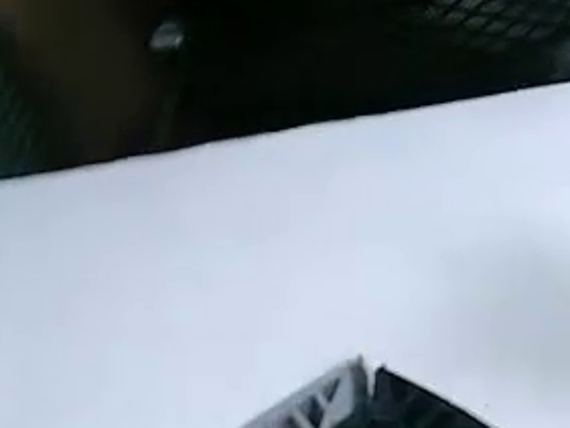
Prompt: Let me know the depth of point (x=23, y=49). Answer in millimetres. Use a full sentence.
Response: In camera coordinates, point (x=23, y=49) has a depth of 1219 millimetres.

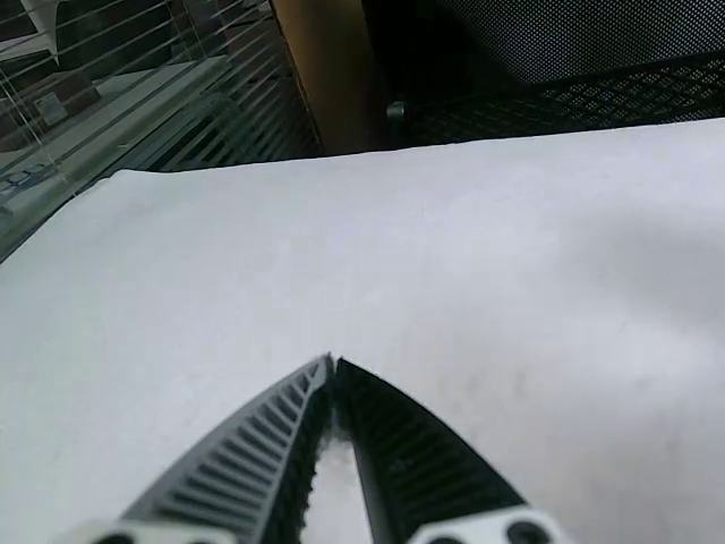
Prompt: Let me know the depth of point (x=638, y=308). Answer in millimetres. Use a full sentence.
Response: In camera coordinates, point (x=638, y=308) has a depth of 272 millimetres.

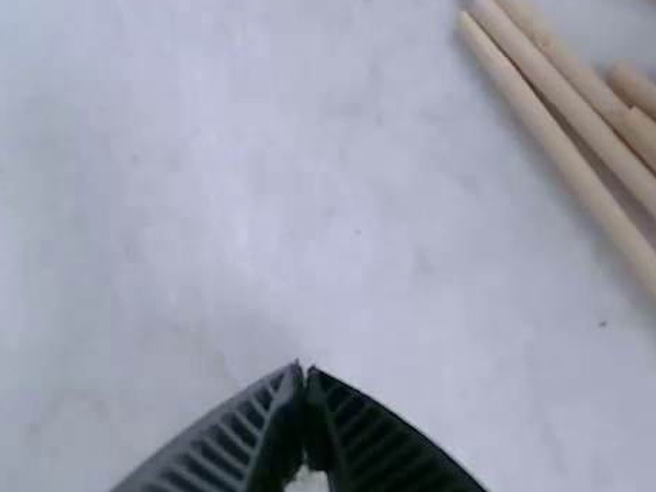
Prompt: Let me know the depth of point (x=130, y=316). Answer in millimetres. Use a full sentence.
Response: In camera coordinates, point (x=130, y=316) has a depth of 182 millimetres.

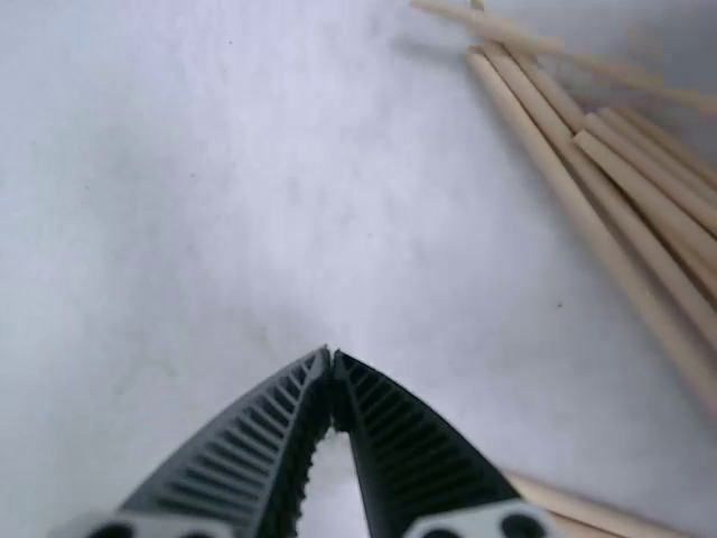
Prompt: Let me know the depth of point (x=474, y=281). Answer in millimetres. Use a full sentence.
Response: In camera coordinates, point (x=474, y=281) has a depth of 162 millimetres.

